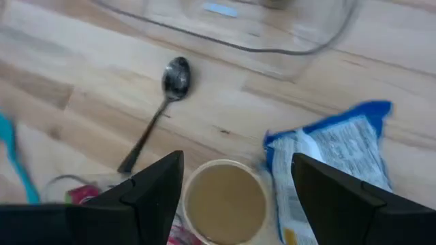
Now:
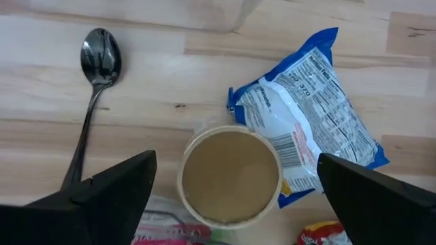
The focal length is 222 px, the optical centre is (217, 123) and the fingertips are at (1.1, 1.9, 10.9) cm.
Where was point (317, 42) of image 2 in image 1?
[368, 111]
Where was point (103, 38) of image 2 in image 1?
[180, 66]
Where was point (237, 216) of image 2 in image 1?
[221, 239]
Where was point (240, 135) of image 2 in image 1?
[242, 173]
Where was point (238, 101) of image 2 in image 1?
[271, 143]
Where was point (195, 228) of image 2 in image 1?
[191, 236]
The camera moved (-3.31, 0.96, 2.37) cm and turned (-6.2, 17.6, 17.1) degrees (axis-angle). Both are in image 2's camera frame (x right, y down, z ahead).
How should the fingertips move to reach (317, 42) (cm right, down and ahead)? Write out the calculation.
Match in image 1: (368, 111)
Lens distortion: small
Corrected for the turn = (368, 111) rotated by (6.2, -17.6, -17.1) degrees = (274, 60)
Parallax in x = 274 - 317 = -43 px
Pixels from centre = 274 - 217 = 57 px
Depth = (focal length * move right - pixels from centre * move ahead) / parallax = (222 * (-3.31) - 57 * 2.37) / (-43) = (-734.82 - 135.09) / (-43) = -869.91 / (-43) = 20.2 cm
Right of the camera = (x - centre x) * depth / focal length = (317 - 217) * 20.2 / 222 = 9.1 cm
Down from the camera = (y - centre y) * depth / focal length = (42 - 123) * 20.2 / 222 = -7.4 cm
Offset = (right, down, depth) - fingertips = (9.1, -7.4, 20.2) - (1.1, 1.9, 10.9) = (8.0, -9.3, 9.3) cm
Between the fingers? no
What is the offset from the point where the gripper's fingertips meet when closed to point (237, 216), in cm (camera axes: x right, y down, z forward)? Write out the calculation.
Match in image 1: (221, 239)
Lens distortion: small
Corrected for the turn = (221, 239) rotated by (6.2, -17.6, -17.1) degrees = (184, 216)
Parallax in x = 184 - 237 = -53 px
Pixels from centre = 184 - 217 = -33 px
Depth = (focal length * move right - pixels from centre * move ahead) / parallax = (222 * (-3.31) - (-33) * 2.37) / (-53) = (-734.82 - (-78.21)) / (-53) = -656.61 / (-53) = 12.4 cm
Right of the camera = (x - centre x) * depth / focal length = (237 - 217) * 12.4 / 222 = 1.1 cm
Down from the camera = (y - centre y) * depth / focal length = (216 - 123) * 12.4 / 222 = 5.2 cm
Offset = (right, down, depth) - fingertips = (1.1, 5.2, 12.4) - (1.1, 1.9, 10.9) = (0.0, 3.3, 1.5) cm
Between the fingers? no
